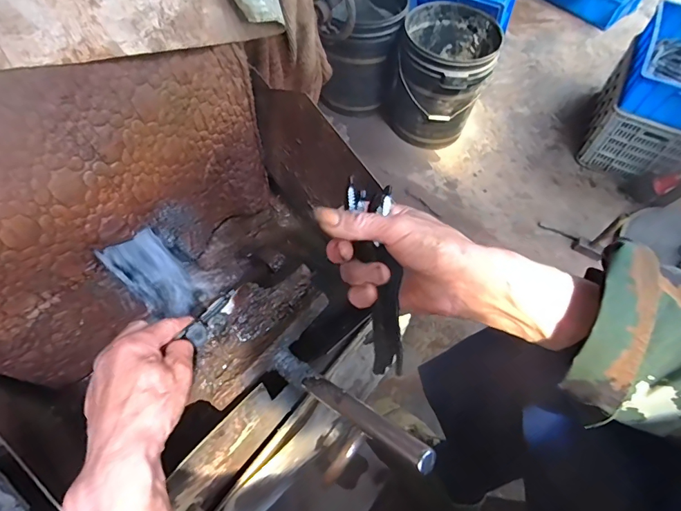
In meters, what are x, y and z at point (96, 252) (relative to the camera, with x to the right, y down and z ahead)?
(-0.257, -0.004, 0.431)

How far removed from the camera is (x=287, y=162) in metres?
0.564

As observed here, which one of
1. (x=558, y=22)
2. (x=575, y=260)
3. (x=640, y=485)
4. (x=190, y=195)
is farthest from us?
(x=558, y=22)

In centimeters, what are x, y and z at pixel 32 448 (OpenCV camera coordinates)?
(-33.3, 20.9, 44.3)

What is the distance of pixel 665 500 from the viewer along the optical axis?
333 mm

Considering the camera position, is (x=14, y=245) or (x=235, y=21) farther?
(x=235, y=21)

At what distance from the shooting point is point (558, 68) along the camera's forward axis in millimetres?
2208

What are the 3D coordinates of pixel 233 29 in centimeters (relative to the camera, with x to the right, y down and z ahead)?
(-11.9, -25.0, 45.5)

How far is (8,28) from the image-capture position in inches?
12.52

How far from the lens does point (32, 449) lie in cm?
44.3

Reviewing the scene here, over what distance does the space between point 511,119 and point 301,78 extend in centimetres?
162.9

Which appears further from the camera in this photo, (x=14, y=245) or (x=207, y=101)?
(x=207, y=101)

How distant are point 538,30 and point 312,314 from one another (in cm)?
254.2

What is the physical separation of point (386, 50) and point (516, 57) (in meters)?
1.017

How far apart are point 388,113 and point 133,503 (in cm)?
174.1

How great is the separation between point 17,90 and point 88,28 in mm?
81

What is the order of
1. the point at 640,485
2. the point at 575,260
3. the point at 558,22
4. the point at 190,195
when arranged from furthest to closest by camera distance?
the point at 558,22 > the point at 575,260 > the point at 190,195 > the point at 640,485

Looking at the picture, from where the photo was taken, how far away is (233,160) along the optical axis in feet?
1.839

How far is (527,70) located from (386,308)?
222.8 centimetres

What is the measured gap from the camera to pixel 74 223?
39.3cm

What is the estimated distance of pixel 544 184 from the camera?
1710 mm

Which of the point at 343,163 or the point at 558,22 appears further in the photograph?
the point at 558,22

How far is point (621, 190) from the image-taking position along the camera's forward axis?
172.4 centimetres
